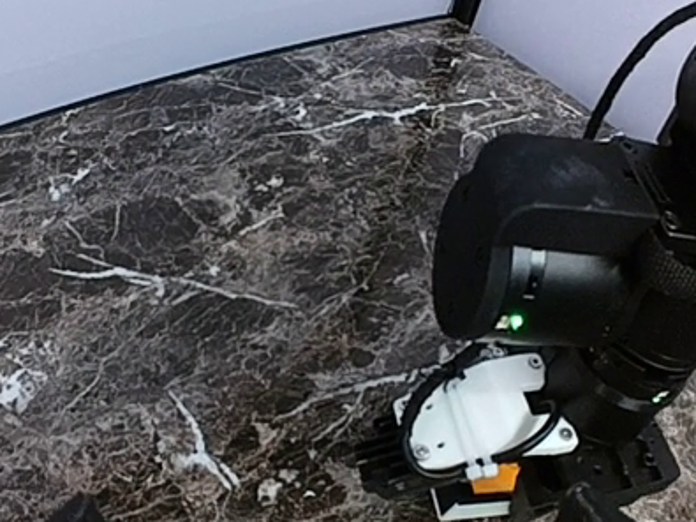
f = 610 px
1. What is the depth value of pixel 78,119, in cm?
I'd estimate 48.6 cm.
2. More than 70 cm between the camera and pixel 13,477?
no
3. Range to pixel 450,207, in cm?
It's roughly 21.6 cm from the lens.
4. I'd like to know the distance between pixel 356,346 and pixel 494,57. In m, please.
Best guess: 0.514 m.
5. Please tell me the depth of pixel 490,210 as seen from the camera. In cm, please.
I'd say 18.0 cm.
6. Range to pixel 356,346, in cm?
Around 39.9 cm.
